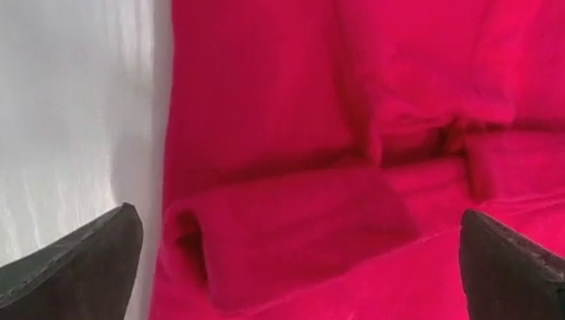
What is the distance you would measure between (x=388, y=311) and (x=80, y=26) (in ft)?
0.557

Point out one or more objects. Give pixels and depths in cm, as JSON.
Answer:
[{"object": "red t-shirt", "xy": [392, 30], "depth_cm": 21.1}]

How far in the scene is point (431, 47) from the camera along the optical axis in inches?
8.83

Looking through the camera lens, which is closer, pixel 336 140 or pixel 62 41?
pixel 62 41

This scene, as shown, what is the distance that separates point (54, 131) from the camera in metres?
0.169

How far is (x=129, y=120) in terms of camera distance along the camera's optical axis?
0.586ft

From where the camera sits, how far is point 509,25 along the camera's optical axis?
9.58 inches

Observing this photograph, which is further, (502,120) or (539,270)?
(502,120)

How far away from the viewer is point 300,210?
19.4cm

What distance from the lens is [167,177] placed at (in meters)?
0.188

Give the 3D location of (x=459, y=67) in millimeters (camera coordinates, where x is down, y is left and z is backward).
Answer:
(-39, -74, -233)

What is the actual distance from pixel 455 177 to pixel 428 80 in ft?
0.139

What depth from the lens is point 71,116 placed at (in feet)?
0.559

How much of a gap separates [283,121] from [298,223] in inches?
1.39

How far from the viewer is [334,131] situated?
211 millimetres

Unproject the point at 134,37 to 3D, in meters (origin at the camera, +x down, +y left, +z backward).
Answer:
(-0.037, 0.045, -0.172)

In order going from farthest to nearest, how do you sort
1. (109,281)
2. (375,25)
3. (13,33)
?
(375,25) > (13,33) > (109,281)

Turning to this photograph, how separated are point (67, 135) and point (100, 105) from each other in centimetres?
1.3
